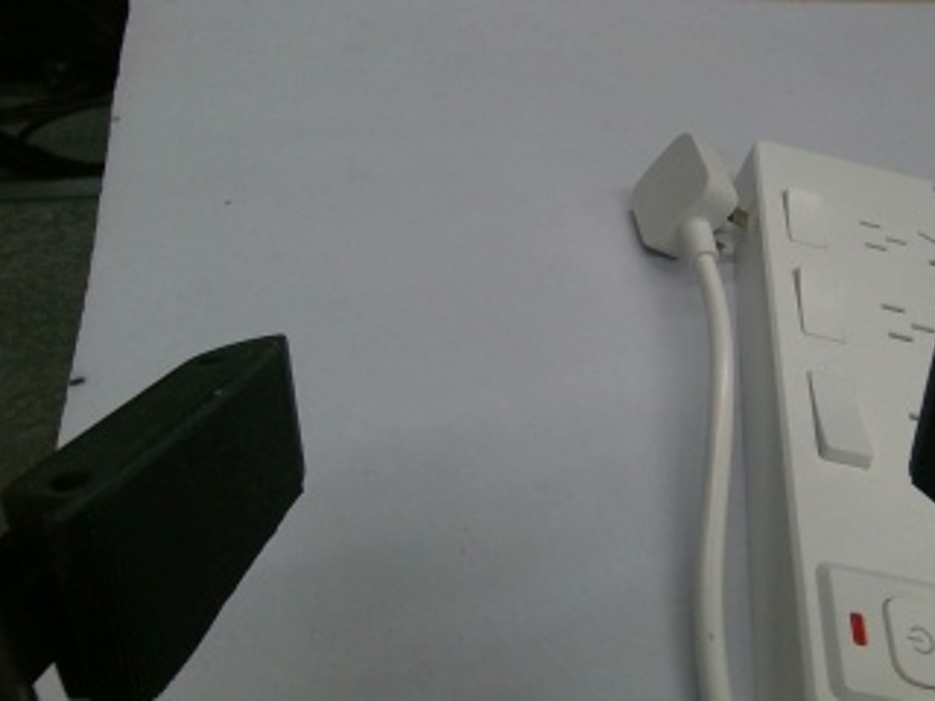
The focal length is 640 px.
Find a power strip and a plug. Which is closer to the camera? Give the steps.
Power strip: at (898, 617), depth ≈ 13.9 cm
Plug: at (685, 191), depth ≈ 22.6 cm
Compare the depths: 13.9 < 22.6
Closer: power strip
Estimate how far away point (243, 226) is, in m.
0.217
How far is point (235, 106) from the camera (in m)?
0.257
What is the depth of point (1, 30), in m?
1.159
